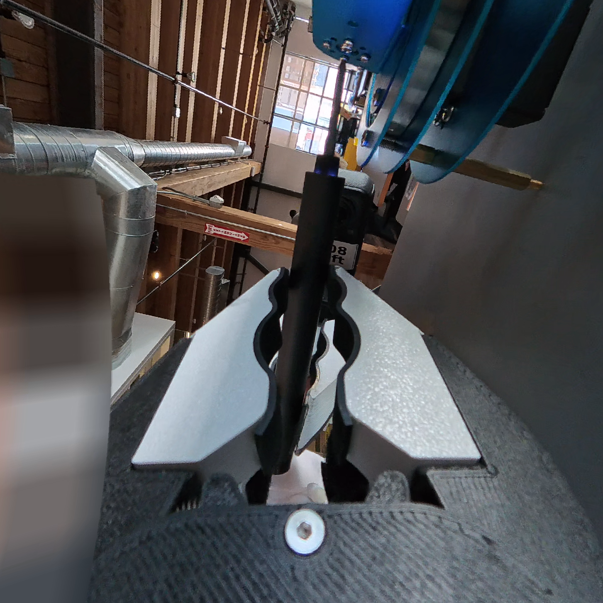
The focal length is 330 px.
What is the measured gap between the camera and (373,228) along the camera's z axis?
264.2cm

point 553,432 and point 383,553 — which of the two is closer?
point 383,553

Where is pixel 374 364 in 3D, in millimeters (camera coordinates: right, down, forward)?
(19, 16, 85)

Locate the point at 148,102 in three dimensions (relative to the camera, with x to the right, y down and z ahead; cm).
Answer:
(-166.9, -218.7, 370.5)

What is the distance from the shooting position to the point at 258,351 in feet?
0.301

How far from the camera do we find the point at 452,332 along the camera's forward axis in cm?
17.9

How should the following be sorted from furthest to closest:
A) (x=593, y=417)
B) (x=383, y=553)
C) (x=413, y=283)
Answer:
(x=413, y=283) → (x=593, y=417) → (x=383, y=553)

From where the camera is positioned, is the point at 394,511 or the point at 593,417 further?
the point at 593,417

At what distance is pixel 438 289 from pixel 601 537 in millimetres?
143

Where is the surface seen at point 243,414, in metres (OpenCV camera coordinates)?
(-0.012, 0.024, 0.073)

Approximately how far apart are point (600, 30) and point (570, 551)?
0.173 metres

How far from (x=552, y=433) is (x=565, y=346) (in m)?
0.028

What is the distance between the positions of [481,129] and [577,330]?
0.069m

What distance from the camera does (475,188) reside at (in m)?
0.190

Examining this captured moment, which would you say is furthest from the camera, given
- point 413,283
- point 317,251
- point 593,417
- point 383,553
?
point 413,283

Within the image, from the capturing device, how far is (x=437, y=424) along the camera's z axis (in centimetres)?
7.0

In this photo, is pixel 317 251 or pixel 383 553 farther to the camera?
pixel 317 251

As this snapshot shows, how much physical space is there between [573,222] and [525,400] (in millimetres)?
65

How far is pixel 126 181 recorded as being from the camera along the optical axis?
2.506 m

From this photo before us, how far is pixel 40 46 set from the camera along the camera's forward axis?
2598 mm

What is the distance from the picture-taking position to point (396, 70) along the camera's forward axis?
0.096m

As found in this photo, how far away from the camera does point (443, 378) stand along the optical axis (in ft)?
0.264

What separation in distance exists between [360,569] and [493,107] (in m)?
0.110
